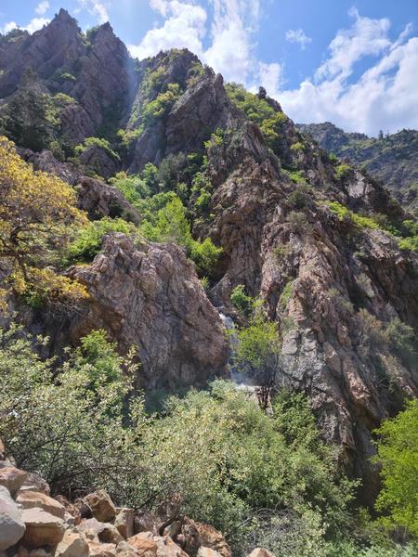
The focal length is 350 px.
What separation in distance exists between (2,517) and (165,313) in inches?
793

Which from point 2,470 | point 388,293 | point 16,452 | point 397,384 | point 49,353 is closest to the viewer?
point 2,470

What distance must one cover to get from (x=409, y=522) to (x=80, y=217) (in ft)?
59.0

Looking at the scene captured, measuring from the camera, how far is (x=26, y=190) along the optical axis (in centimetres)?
1054

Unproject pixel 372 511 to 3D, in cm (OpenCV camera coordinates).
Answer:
(894, 1269, 1891)

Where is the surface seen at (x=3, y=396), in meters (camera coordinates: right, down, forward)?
(-5.00, 2.88, 8.43)

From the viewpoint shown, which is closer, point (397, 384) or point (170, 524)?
point (170, 524)

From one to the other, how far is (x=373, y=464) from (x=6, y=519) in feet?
70.5

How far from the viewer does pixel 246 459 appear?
13.5 m

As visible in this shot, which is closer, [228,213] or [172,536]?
[172,536]

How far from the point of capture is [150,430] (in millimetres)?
10680

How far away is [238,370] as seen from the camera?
85.3ft

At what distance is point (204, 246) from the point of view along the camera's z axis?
3931cm

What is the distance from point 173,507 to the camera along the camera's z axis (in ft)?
31.4

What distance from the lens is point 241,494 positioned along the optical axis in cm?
1372

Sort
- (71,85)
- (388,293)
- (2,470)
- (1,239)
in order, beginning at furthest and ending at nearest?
(71,85) → (388,293) → (1,239) → (2,470)

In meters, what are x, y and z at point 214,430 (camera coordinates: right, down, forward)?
(0.17, 4.95, 11.30)

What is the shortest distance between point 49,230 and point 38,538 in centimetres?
891

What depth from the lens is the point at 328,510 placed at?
568 inches

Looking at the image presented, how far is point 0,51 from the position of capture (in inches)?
3076

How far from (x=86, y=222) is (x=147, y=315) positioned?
1092cm

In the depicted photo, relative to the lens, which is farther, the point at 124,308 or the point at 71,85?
the point at 71,85

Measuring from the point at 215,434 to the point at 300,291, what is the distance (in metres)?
19.0
